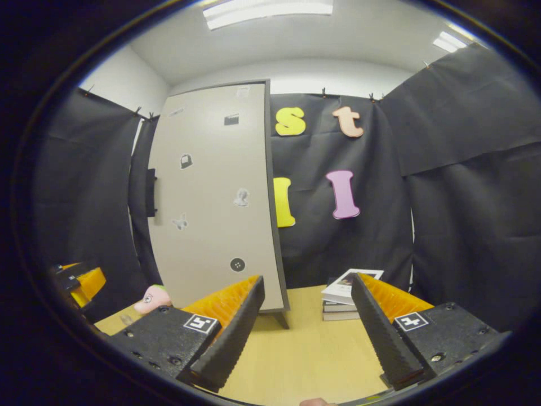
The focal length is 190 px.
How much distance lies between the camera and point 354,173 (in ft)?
3.12

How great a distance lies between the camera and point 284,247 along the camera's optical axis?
969 millimetres

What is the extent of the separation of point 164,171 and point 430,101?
128.4 centimetres

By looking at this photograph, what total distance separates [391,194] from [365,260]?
0.48 metres

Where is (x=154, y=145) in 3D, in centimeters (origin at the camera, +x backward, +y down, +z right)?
(-48.3, -21.3, -39.4)

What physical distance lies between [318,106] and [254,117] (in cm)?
85.1

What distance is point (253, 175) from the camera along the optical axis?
0.46 metres

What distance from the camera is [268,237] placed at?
17.75 inches

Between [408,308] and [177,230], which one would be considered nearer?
[408,308]

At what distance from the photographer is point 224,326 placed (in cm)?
7.5

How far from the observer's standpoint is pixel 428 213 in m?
0.70

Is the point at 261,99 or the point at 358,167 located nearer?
the point at 261,99

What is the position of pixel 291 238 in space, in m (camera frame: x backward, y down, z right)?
(-0.972, 0.220, 0.113)

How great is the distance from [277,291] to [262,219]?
0.23 metres

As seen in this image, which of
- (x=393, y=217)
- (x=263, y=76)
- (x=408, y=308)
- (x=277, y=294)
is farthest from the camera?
(x=263, y=76)

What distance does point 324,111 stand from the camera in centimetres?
106.4

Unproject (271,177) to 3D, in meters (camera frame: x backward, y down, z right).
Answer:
(-0.459, -0.073, 0.001)

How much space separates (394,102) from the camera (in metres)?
0.84

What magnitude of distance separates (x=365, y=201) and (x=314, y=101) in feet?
2.86

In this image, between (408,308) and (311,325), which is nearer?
(408,308)

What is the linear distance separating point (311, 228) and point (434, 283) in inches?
32.94

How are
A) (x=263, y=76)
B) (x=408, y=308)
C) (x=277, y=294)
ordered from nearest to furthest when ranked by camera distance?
(x=408, y=308) < (x=277, y=294) < (x=263, y=76)

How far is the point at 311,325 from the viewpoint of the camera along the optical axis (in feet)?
1.54
